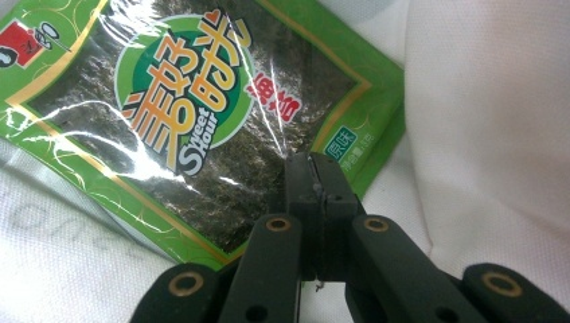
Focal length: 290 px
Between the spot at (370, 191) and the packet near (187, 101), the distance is 79 mm.
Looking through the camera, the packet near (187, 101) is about 110 mm away.
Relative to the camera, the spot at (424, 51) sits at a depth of 95 mm.
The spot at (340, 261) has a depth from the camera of 74 mm.
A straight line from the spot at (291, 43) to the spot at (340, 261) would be 81 mm long.
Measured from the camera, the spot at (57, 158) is 108 mm away.
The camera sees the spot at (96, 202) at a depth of 107 mm.
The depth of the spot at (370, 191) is 116 mm.
